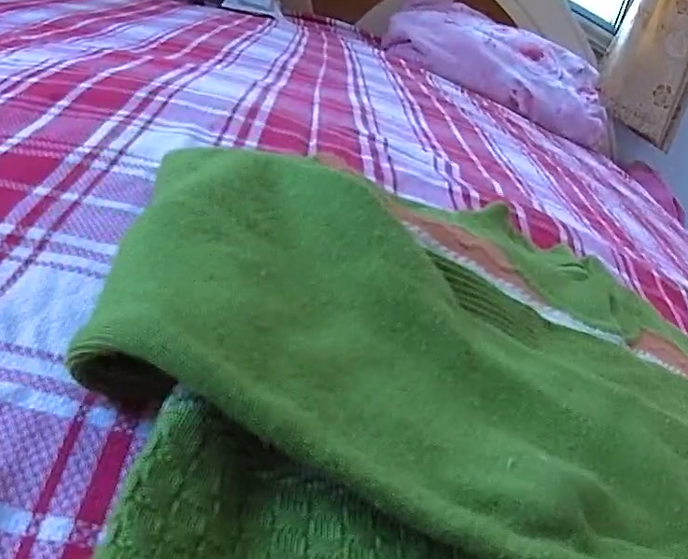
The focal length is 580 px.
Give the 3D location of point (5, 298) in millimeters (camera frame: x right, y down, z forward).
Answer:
(-106, 2, 158)

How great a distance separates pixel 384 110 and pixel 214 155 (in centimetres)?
39.7

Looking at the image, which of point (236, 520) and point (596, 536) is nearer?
point (236, 520)

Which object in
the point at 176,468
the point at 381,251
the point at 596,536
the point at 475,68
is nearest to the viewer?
the point at 176,468

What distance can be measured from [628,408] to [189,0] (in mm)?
1301

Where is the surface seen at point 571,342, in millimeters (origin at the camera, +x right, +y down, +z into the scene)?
(111, 24, 261)

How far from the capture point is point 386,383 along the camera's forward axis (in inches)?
6.25

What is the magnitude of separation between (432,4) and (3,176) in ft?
4.91

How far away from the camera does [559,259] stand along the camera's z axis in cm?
36.9

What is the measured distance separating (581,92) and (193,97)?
46.46 inches

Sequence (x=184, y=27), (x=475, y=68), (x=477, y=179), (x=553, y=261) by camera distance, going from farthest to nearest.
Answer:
(x=475, y=68) > (x=184, y=27) > (x=477, y=179) > (x=553, y=261)

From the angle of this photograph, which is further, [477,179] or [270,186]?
[477,179]

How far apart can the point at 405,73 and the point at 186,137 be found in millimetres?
788

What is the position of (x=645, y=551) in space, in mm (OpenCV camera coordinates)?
(101, 76, 148)

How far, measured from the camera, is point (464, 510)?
131mm

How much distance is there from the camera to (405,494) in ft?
0.42

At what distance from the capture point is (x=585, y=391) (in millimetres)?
207

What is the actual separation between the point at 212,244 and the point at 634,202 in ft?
2.99

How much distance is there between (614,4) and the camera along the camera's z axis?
1.61 meters

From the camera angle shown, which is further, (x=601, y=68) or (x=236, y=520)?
(x=601, y=68)

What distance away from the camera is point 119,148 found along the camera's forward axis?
28.5 cm

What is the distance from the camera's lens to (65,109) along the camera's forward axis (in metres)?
0.32

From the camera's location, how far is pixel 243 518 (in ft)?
0.39
